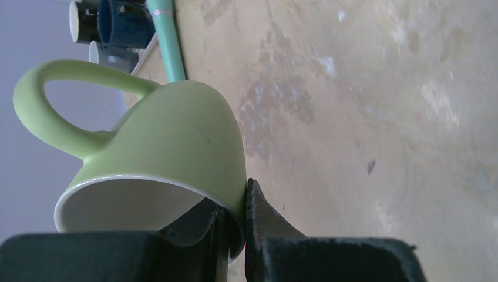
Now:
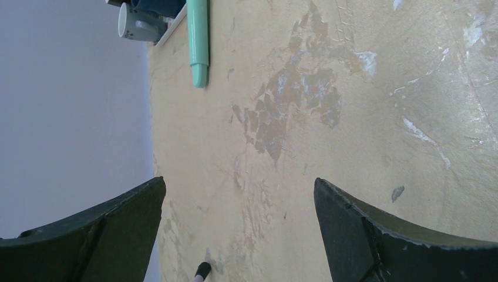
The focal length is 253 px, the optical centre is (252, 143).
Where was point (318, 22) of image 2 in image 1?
[280, 37]
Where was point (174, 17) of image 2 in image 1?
[144, 47]
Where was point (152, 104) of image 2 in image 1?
hidden
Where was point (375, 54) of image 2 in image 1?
[332, 59]
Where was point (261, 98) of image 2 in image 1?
[243, 109]
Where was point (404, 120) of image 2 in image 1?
[365, 107]
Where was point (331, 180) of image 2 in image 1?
[317, 168]
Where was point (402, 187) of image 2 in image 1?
[374, 161]
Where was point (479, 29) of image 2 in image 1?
[403, 30]
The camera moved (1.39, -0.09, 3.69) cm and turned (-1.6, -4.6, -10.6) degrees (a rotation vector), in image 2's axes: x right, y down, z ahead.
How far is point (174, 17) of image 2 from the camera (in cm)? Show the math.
Match in image 1: (144, 47)
Lens distortion: small
Without the rotation = (144, 47) rotated by (1.6, 4.6, 10.6) degrees = (186, 25)
Disparity in x = 186 - 174 = 12 px
Pixels from centre = 186 - 252 = -66 px
Depth = (focal length * move right - pixels from centre * move ahead) / disparity = (253 * 1.39 - (-66) * 3.69) / 12 = (351.67 - (-243.54)) / 12 = 595.21 / 12 = 49.6 cm
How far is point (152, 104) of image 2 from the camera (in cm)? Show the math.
Match in image 1: hidden, so can't triangulate
Depth by eye: about 64.2 cm
